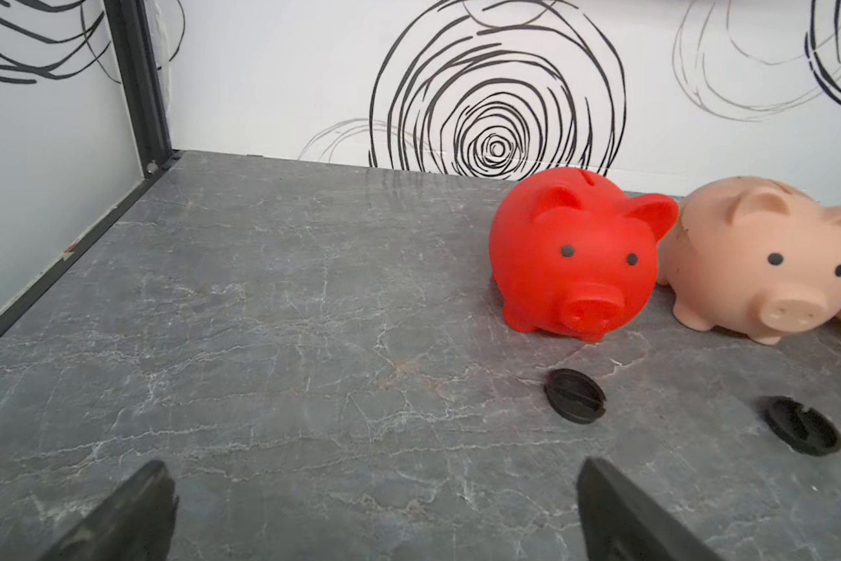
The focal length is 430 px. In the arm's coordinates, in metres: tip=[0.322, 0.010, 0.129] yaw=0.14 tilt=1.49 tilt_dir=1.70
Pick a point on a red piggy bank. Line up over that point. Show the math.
Red piggy bank: at (574, 237)
Where the gripper would land: below the picture
Error right in the picture: about 0.123 m
Error up in the picture: about 0.164 m
Picture right, in the arm's axes = (cos(yaw), sin(yaw)) = (cos(0.14), sin(0.14)) = (0.990, 0.140)
Picture up, in the arm's axes = (-sin(yaw), cos(yaw)) = (-0.140, 0.990)
Move = error right * picture right + error up * picture up = 0.123 * (0.990, 0.140) + 0.164 * (-0.140, 0.990) = (0.099, 0.180) m
Goal = tip + move = (0.322, 0.010) + (0.099, 0.180) = (0.421, 0.190) m
Length of the move = sqrt(0.099^2 + 0.180^2) = 0.205 m
Lined up before the move (within 0.02 m)? 0.205 >= 0.02, so no
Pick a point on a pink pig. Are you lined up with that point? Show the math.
Pink pig: at (759, 253)
Where the gripper would land: below the picture
Error right in the picture: about 0.253 m
Error up in the picture: about 0.174 m
Picture right, in the arm's axes = (cos(yaw), sin(yaw)) = (cos(0.14), sin(0.14)) = (0.990, 0.140)
Picture up, in the arm's axes = (-sin(yaw), cos(yaw)) = (-0.140, 0.990)
Move = error right * picture right + error up * picture up = 0.253 * (0.990, 0.140) + 0.174 * (-0.140, 0.990) = (0.226, 0.208) m
Goal = tip + move = (0.322, 0.010) + (0.226, 0.208) = (0.548, 0.218) m
Length of the move = sqrt(0.226^2 + 0.208^2) = 0.307 m
Lined up (within 0.02 m)? 0.307 >= 0.02, so no
